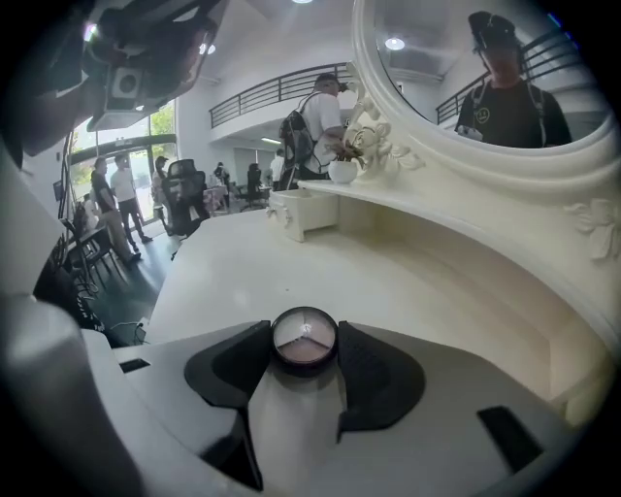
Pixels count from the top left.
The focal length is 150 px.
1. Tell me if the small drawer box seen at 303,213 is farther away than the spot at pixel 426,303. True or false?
True
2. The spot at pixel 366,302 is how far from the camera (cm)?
13.7 cm
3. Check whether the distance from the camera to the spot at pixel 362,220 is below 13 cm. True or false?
False
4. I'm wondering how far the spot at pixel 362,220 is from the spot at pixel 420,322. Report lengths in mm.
219 mm
